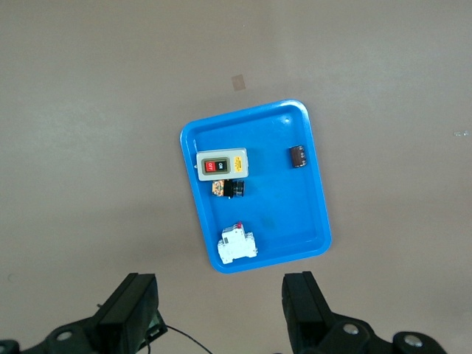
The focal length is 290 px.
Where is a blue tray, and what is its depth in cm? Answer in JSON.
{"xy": [282, 206], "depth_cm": 62.0}
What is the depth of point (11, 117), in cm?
61.0
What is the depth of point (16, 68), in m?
0.595
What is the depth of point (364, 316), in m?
0.654
